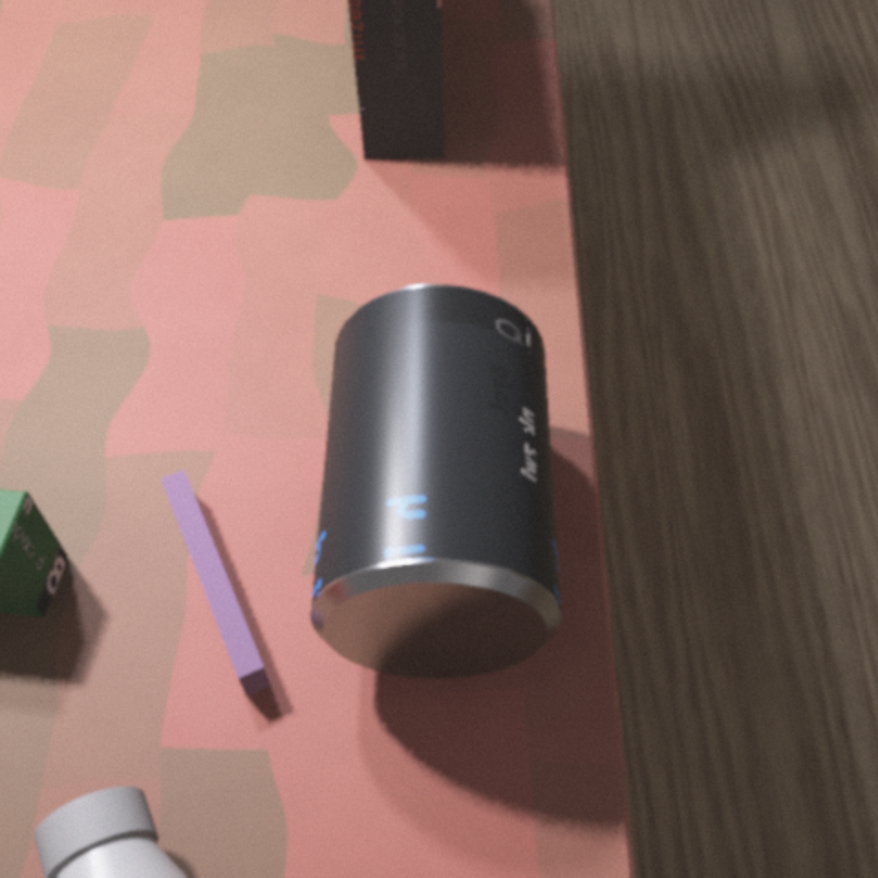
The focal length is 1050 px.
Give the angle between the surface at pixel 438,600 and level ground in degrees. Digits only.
90
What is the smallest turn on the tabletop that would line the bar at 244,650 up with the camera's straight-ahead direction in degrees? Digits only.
24
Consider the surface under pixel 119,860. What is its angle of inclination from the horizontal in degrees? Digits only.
32
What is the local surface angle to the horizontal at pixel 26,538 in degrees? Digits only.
90
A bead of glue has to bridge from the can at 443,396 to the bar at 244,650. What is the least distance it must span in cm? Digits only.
2
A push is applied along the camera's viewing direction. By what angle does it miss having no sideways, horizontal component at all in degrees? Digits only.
35
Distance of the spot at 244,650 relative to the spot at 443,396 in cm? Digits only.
10
